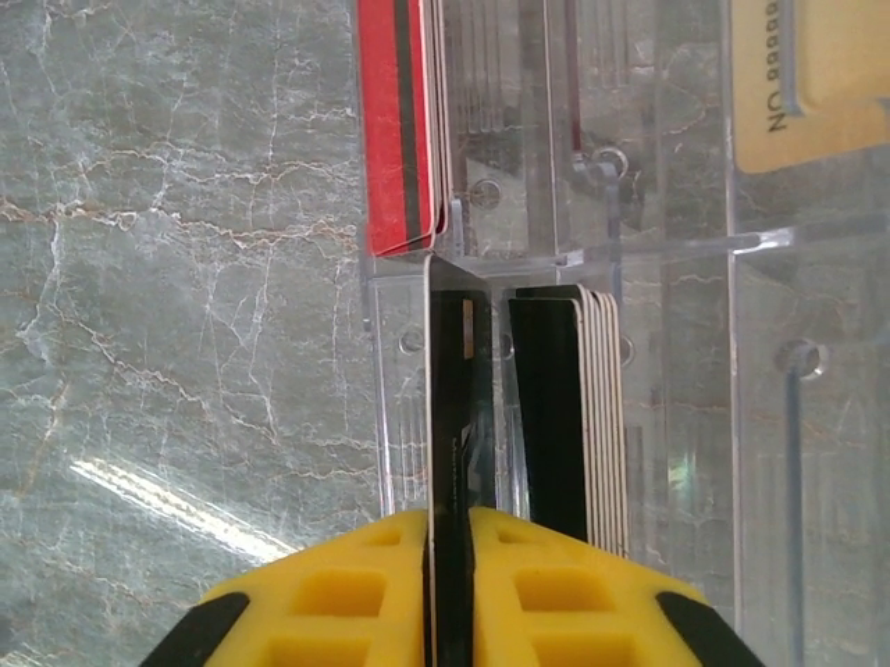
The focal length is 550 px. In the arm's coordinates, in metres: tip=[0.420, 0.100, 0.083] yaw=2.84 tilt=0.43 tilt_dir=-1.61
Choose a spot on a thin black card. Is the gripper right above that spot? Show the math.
Thin black card: pixel (448, 389)
Where the gripper would land: (452, 533)
Error right in the image ≈ 0.001 m
Error up in the image ≈ 0.025 m
Image right, in the arm's axes = (cos(yaw), sin(yaw)) = (cos(2.84), sin(2.84)) = (-0.955, 0.297)
Image up, in the arm's axes = (-sin(yaw), cos(yaw)) = (-0.297, -0.955)
Move = error right · image right + error up · image up = 0.001 · (-0.955, 0.297) + 0.025 · (-0.297, -0.955) = (-0.008, -0.024) m
Goal = tip + move = (0.420, 0.100) + (-0.008, -0.024) = (0.412, 0.076) m
Distance to move = √((-0.008)² + (-0.024)²) = 0.025 m
Lined up (within 0.02 m)? 0.025 ≥ 0.02, so no
